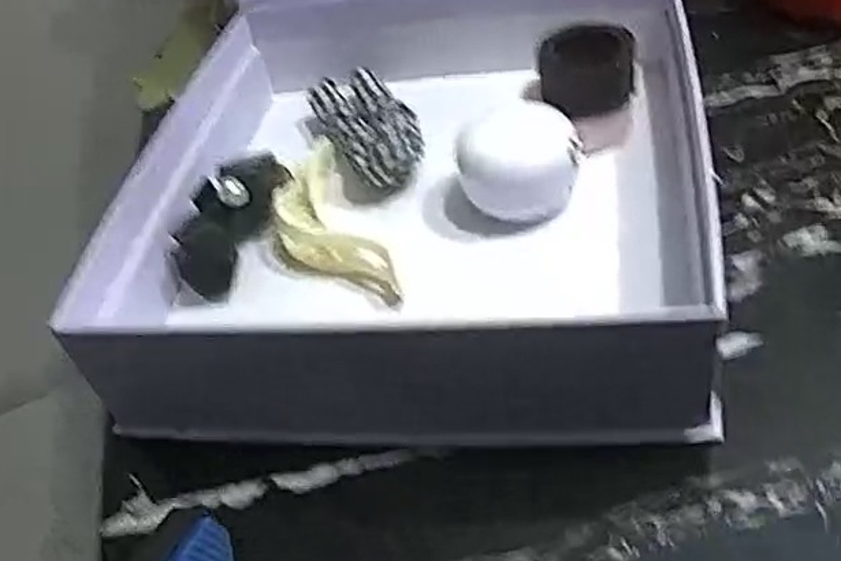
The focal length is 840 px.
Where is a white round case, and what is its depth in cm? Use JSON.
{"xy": [514, 163], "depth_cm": 32.2}
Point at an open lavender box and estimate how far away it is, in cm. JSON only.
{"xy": [380, 356], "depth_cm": 24.8}
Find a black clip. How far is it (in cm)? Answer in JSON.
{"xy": [222, 222], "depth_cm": 31.9}
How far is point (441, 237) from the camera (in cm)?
34.6
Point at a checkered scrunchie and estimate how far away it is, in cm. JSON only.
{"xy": [368, 122], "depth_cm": 37.9}
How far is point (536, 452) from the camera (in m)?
0.27
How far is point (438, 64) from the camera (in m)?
0.42
